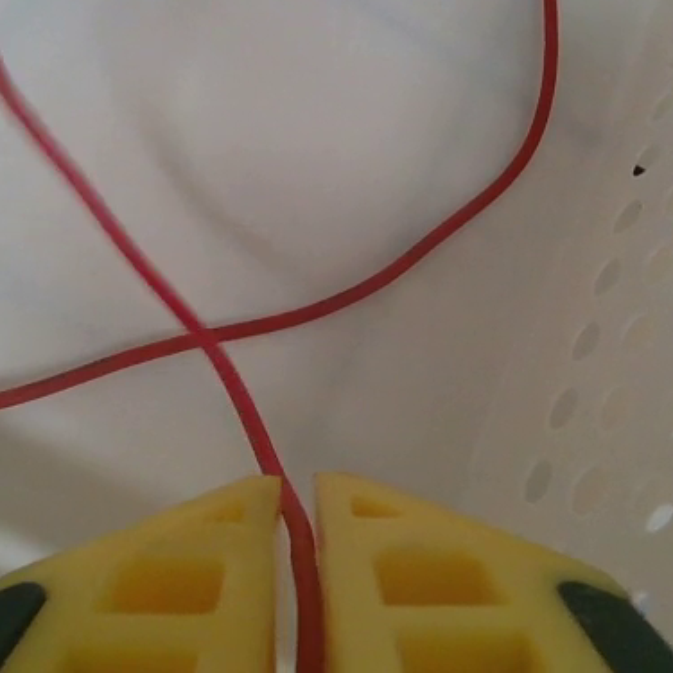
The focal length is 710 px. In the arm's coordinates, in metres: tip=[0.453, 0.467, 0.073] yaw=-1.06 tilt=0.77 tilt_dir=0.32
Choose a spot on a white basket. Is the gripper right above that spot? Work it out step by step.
White basket: at (257, 9)
Going straight down, the gripper lands at: (252, 496)
Gap right in the picture ≈ 0.000 m
Gap up in the picture ≈ 0.107 m
Picture right, in the arm's axes = (cos(yaw), sin(yaw)) = (cos(-1.06), sin(-1.06)) = (0.489, -0.872)
Picture up, in the arm's axes = (-sin(yaw), cos(yaw)) = (0.872, 0.489)
Move = gap right * picture right + gap up * picture up = 0.000 * (0.489, -0.872) + 0.107 * (0.872, 0.489) = (0.093, 0.052) m
Goal = tip + move = (0.453, 0.467) + (0.093, 0.052) = (0.546, 0.519) m
Length of the move = sqrt(0.093^2 + 0.052^2) = 0.107 m
Lined up (within 0.02 m)? 0.107 >= 0.02, so no
